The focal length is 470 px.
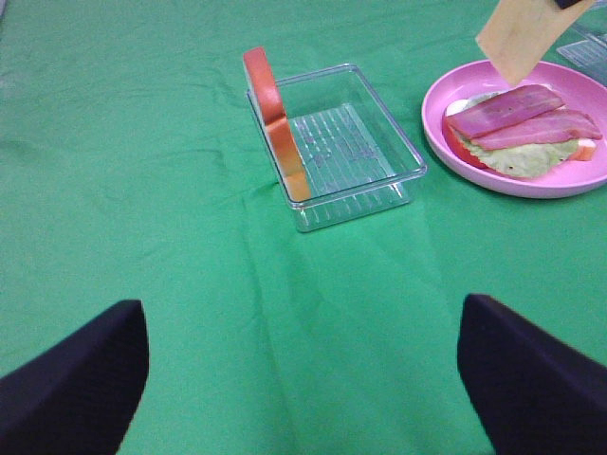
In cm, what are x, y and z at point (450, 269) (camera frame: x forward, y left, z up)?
(41.3, -13.1, -5.5)

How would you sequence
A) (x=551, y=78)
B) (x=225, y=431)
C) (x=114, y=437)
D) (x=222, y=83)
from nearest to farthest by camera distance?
(x=114, y=437)
(x=225, y=431)
(x=551, y=78)
(x=222, y=83)

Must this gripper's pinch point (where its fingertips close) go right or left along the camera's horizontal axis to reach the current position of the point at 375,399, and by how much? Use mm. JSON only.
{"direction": "right", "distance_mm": 54}

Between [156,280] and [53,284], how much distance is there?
95mm

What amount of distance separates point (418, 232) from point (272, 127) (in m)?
0.17

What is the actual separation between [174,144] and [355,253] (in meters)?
0.26

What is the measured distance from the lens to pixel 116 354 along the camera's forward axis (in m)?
0.10

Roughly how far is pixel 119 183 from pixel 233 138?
0.446ft

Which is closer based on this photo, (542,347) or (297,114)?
(542,347)

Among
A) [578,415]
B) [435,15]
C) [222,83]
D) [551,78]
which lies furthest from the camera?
[435,15]

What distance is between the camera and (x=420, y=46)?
0.65 meters

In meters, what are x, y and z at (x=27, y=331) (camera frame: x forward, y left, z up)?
(0.402, 0.234, -0.106)

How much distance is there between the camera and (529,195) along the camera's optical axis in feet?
1.46

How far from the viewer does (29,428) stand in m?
0.07

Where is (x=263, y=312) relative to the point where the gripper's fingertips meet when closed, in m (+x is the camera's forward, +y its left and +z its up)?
(0.277, 0.033, -0.058)

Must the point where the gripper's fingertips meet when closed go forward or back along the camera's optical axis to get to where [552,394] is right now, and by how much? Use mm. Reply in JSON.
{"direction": "back", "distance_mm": 39}

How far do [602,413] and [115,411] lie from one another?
0.09 meters

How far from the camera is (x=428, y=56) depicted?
2.070 feet

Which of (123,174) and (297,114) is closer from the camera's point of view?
(123,174)

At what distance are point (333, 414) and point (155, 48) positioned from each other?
57.3 centimetres

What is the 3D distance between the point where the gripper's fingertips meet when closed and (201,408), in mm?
268

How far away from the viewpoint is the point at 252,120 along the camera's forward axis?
56.7 cm

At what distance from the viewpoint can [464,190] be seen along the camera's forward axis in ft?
1.55

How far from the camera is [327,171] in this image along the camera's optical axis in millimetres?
501

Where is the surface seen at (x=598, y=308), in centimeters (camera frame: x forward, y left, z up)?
(38.0, -23.9, -8.2)

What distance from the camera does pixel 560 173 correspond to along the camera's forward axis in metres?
0.47

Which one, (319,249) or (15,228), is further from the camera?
(15,228)
